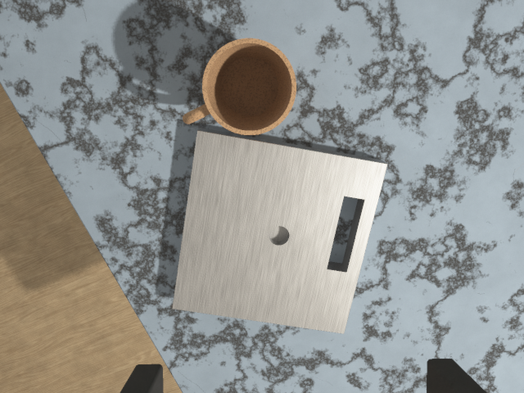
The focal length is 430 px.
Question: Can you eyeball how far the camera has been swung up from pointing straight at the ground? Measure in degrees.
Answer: 15

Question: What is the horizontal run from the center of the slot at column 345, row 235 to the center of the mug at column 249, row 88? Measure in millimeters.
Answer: 188

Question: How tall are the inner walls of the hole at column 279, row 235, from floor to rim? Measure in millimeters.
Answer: 12

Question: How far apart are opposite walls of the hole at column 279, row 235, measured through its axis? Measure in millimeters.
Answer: 22

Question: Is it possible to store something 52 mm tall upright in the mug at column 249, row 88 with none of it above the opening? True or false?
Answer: true

